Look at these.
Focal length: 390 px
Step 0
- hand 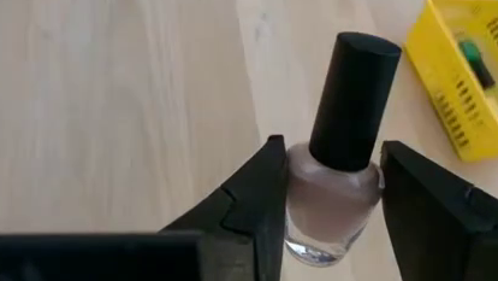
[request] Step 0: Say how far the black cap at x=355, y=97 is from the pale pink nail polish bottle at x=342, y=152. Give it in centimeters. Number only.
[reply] 1.4
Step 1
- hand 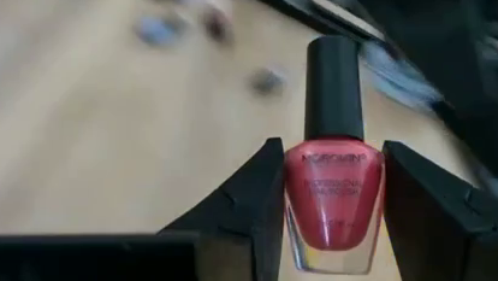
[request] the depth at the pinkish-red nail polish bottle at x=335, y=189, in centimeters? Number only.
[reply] 8.9
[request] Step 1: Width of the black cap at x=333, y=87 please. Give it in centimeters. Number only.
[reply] 1.5
